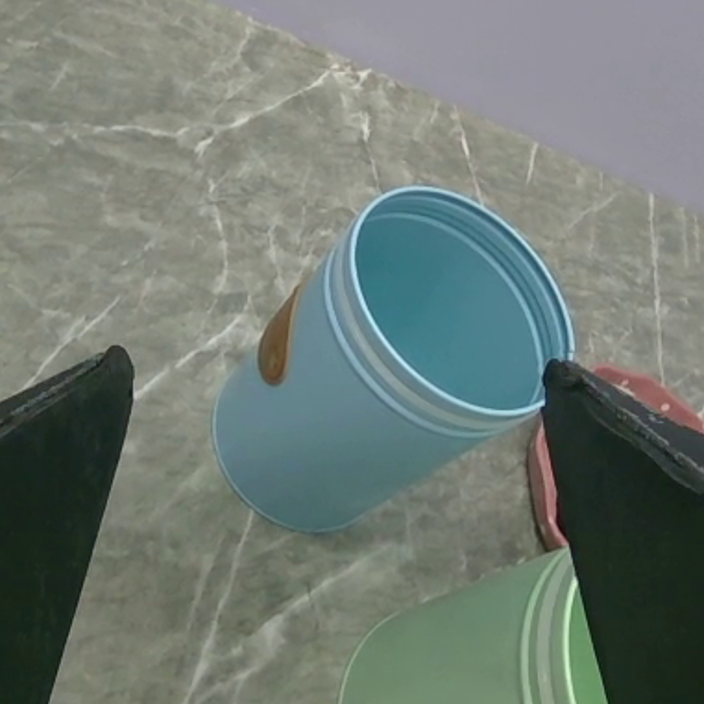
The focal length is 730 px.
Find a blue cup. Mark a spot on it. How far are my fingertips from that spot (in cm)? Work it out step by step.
Where the fingertips would meet: at (334, 371), depth ~ 14.9 cm
Blue cup: at (305, 411), depth ~ 28.9 cm
Forward = object depth - fingertip depth = 28.9 - 14.9 = 14.0 cm
Right of the fingertips ~ -1.7 cm
Down from the fingertips ~ 3.2 cm
Total distance = sqrt(forward**2 + right**2 + down**2) = sqrt(14.0**2 + (-1.7)**2 + 3.2**2) = 14.5 cm
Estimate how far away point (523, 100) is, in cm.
64.8
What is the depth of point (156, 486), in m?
0.34
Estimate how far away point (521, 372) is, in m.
0.32
